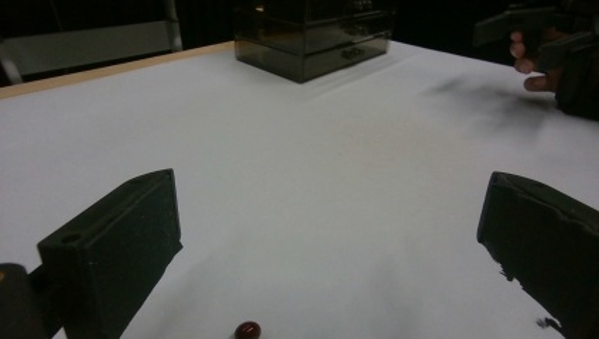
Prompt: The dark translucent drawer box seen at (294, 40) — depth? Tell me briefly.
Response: It's roughly 37.1 cm from the lens.

